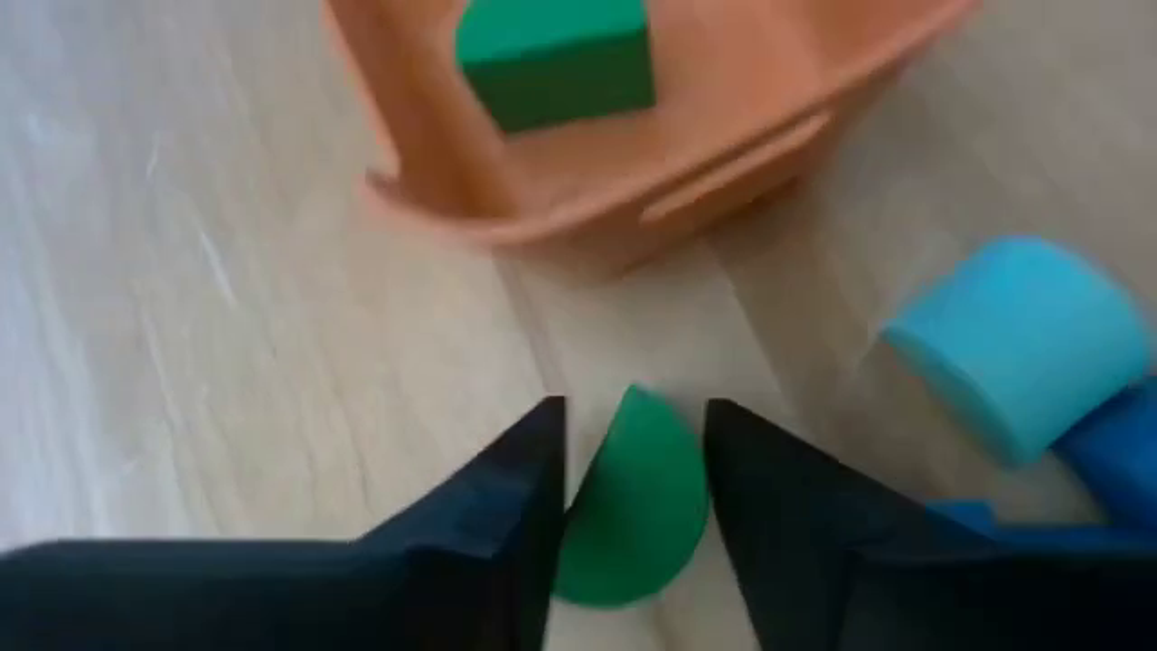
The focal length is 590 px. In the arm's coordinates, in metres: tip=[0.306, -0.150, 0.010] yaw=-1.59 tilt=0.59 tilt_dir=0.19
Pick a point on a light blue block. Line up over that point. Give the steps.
Light blue block: pixel (1022, 344)
Spot straight below the gripper: (637, 433)
Gap right in the image ≈ 0.068 m
Gap up in the image ≈ 0.015 m
Image right, in the arm's axes = (cos(yaw), sin(yaw)) = (cos(-1.59), sin(-1.59)) = (-0.019, -1.000)
Image up, in the arm's axes = (-sin(yaw), cos(yaw)) = (1.000, -0.019)
Move = gap right × image right + gap up × image up = 0.068 × (-0.019, -1.000) + 0.015 × (1.000, -0.019) = (0.014, -0.068) m
Target = tip + move = (0.306, -0.150) + (0.014, -0.068) = (0.320, -0.218) m
Distance to move = √(0.014² + (-0.068)²) = 0.069 m
Lined up before moving (within 0.02 m)? 0.069 ≥ 0.02, so no
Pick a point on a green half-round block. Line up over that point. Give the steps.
Green half-round block: pixel (624, 507)
Spot straight below the gripper: (637, 433)
Gap right in the image ≈ -0.002 m
Gap up in the image ≈ -0.012 m
Image right, in the arm's axes = (cos(yaw), sin(yaw)) = (cos(-1.59), sin(-1.59)) = (-0.019, -1.000)
Image up, in the arm's axes = (-sin(yaw), cos(yaw)) = (1.000, -0.019)
Move = gap right × image right + gap up × image up = -0.002 × (-0.019, -1.000) + (-0.012) × (1.000, -0.019) = (-0.012, 0.002) m
Target = tip + move = (0.306, -0.150) + (-0.012, 0.002) = (0.294, -0.148) m
Distance to move = √((-0.012)² + 0.002²) = 0.012 m
Lined up before moving (within 0.02 m)? 0.012 < 0.02, so yes
